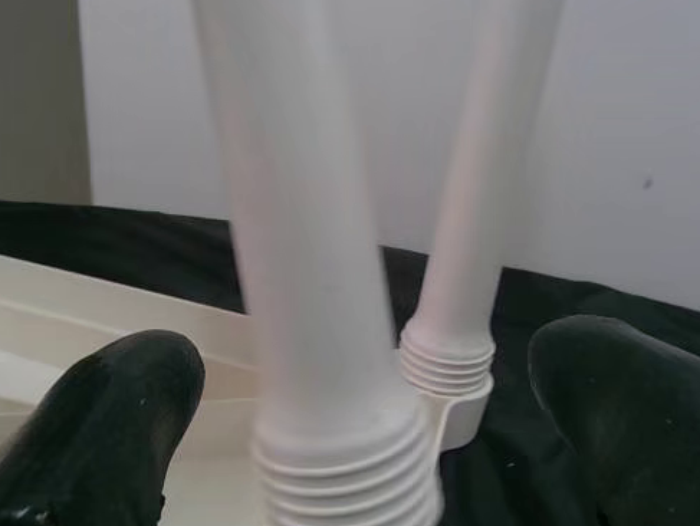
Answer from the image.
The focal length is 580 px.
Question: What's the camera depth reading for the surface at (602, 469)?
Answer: 8.1 cm

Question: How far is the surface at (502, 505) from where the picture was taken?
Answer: 27.3 cm

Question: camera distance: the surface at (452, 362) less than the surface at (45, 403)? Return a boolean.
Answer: false

